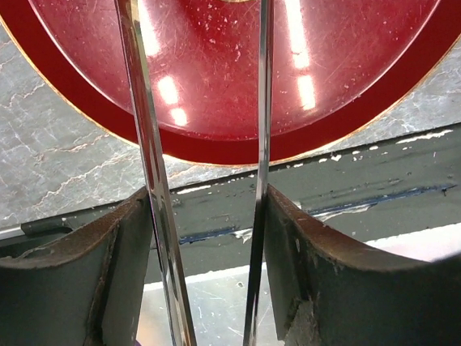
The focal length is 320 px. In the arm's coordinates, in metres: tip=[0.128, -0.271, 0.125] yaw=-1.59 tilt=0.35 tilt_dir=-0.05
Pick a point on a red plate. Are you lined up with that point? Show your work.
Red plate: at (214, 79)
Going straight down, the gripper lands at: (206, 105)
Offset right in the image ≈ 0.006 m
Offset up in the image ≈ 0.022 m
Image right, in the arm's axes = (cos(yaw), sin(yaw)) = (cos(-1.59), sin(-1.59)) = (-0.019, -1.000)
Image up, in the arm's axes = (-sin(yaw), cos(yaw)) = (1.000, -0.019)
Move = offset right × image right + offset up × image up = 0.006 × (-0.019, -1.000) + 0.022 × (1.000, -0.019) = (0.022, -0.006) m
Goal = tip + move = (0.128, -0.271) + (0.022, -0.006) = (0.150, -0.277) m
Length of the move = √(0.022² + (-0.006)²) = 0.023 m
Lined up (within 0.02 m)? 0.023 ≥ 0.02, so no
